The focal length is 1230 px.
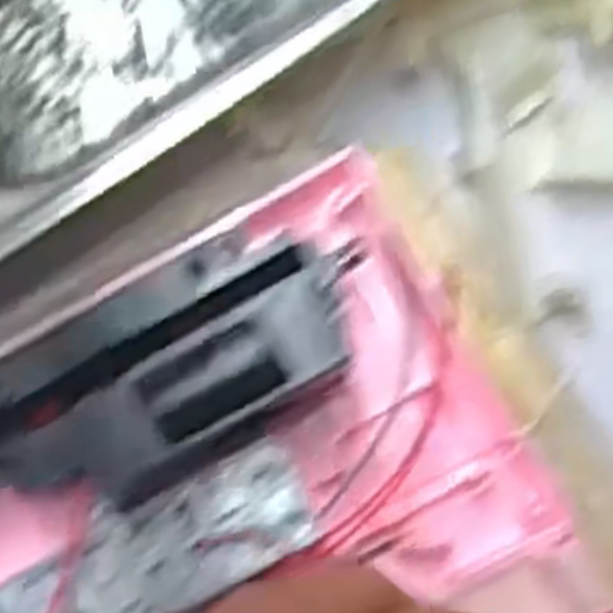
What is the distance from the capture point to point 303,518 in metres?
0.253

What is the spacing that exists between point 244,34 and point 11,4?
56 millimetres

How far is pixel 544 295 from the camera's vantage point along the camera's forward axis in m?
0.285

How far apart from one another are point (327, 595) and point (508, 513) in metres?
0.071

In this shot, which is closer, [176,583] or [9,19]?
[176,583]

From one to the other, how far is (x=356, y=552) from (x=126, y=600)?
5.0cm

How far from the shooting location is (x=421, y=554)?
26.6 centimetres

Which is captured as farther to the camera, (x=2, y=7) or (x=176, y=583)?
(x=2, y=7)

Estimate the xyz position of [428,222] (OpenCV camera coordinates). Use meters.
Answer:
(0.025, -0.017, 0.266)

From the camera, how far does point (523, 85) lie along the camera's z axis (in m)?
0.294

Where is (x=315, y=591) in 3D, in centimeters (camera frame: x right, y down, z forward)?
(0.2, 4.9, 20.9)

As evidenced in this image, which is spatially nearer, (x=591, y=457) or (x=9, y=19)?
(x=591, y=457)

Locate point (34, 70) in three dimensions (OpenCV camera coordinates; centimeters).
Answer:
(-6.5, -5.6, 29.7)

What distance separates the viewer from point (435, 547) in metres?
0.266

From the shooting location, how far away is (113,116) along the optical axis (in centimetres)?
29.6

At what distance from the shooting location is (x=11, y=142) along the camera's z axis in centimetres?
29.2

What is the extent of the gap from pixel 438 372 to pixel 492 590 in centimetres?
4.6

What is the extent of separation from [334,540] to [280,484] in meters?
0.016

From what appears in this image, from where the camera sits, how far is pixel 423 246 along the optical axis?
26.4 cm

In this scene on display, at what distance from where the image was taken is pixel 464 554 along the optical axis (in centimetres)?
26.7

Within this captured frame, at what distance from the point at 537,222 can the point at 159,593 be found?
0.126m
